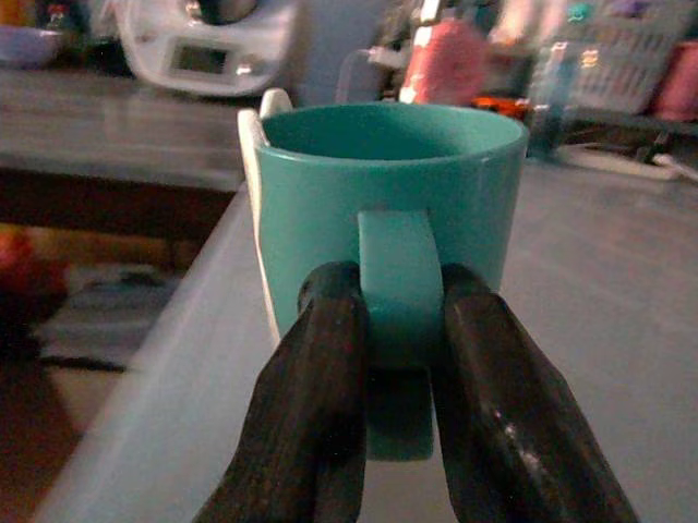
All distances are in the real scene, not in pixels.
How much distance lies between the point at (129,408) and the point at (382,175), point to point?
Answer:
16.4 centimetres.
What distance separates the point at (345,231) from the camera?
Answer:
9.6 centimetres.
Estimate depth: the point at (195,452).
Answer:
17.4 centimetres.
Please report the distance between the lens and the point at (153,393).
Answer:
19.8 centimetres.
